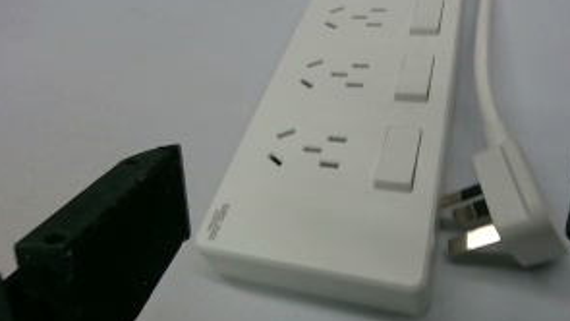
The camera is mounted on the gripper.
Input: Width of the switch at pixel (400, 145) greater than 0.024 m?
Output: No
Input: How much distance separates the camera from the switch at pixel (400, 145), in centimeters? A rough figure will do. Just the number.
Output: 16
